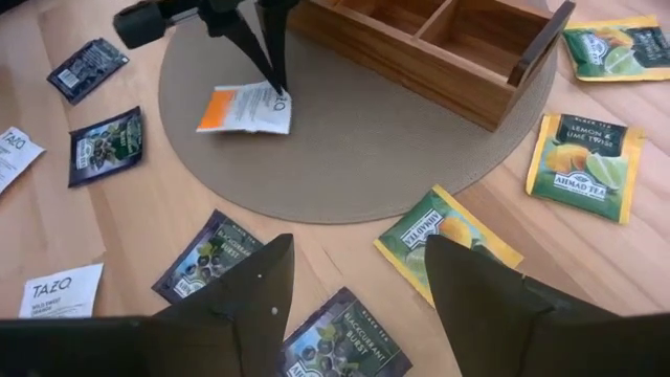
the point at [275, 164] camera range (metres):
0.29
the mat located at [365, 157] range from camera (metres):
0.27
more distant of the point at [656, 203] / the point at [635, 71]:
point at [635, 71]
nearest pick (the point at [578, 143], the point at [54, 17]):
point at [578, 143]
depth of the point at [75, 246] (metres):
0.28
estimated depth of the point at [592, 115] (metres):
0.26
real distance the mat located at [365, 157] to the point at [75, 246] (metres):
0.26
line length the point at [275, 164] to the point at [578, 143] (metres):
0.23
